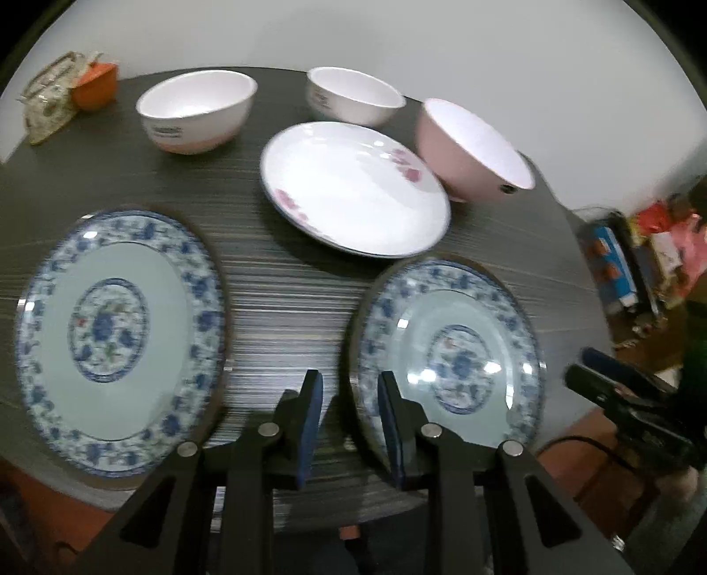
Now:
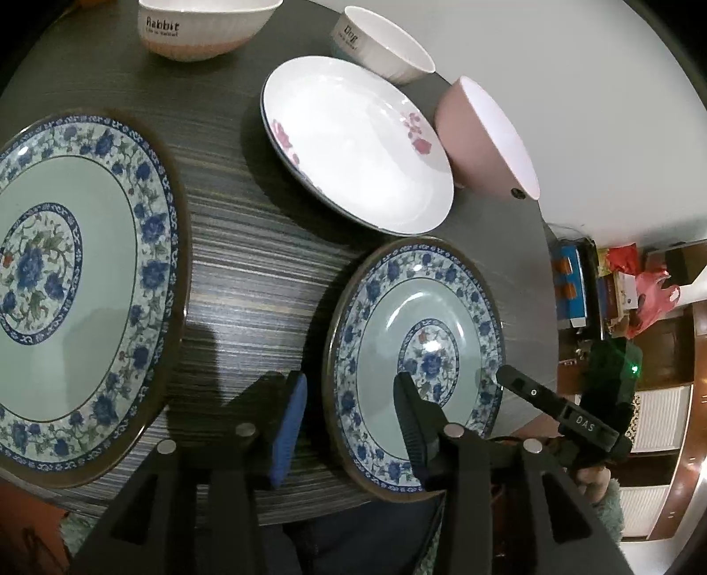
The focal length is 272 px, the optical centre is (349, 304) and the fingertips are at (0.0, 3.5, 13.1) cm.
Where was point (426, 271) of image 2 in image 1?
[438, 283]
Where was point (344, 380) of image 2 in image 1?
[372, 386]
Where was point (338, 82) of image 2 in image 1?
[321, 141]
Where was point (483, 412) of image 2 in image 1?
[528, 405]
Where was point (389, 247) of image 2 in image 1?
[393, 268]
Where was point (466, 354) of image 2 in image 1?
[498, 352]
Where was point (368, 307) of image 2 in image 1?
[387, 323]
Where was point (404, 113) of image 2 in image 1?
[389, 151]
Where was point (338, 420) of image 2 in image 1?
[368, 421]
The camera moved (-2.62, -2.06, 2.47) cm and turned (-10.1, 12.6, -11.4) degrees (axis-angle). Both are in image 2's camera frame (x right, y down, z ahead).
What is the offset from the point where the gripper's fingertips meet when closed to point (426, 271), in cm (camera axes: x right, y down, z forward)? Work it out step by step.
Match in image 1: (438, 283)
Lens distortion: small
With the camera's turn undone = (438, 283) rotated by (10.1, -12.6, 11.4) degrees = (384, 248)
Parallax in x = 384 - 426 = -42 px
Pixels from centre = 384 - 349 = 35 px
Depth = (focal length · move right - pixels from centre · move ahead) / parallax = (272 · (-2.62) - 35 · 2.47) / (-42) = (-712.64 - 86.45) / (-42) = -799.09 / (-42) = 19.0 cm
Right of the camera ≈ 5.5 cm
Down from the camera ≈ -2.4 cm
From the fingertips = (right, down, depth) - fingertips = (5.5, -2.4, 19.0) - (0.0, 3.5, 13.1) = (5.5, -5.9, 5.9) cm
Between the fingers? no
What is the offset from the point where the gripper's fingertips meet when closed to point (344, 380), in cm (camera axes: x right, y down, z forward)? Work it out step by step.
Match in image 1: (372, 386)
Lens distortion: small
With the camera's turn undone = (372, 386) rotated by (10.1, -12.6, 11.4) degrees = (301, 334)
Parallax in y = 334 - 380 = -46 px
Pixels from centre = 334 - 304 = 30 px
Depth = (focal length · move down - pixels from centre · move ahead) / parallax = (272 · (-2.06) - 30 · 2.47) / (-46) = (-560.32 - 74.1) / (-46) = -634.42 / (-46) = 13.8 cm
Right of the camera ≈ -0.3 cm
Down from the camera ≈ 4.0 cm
From the fingertips = (right, down, depth) - fingertips = (-0.3, 4.0, 13.8) - (0.0, 3.5, 13.1) = (-0.3, 0.5, 0.7) cm
Between the fingers? maybe
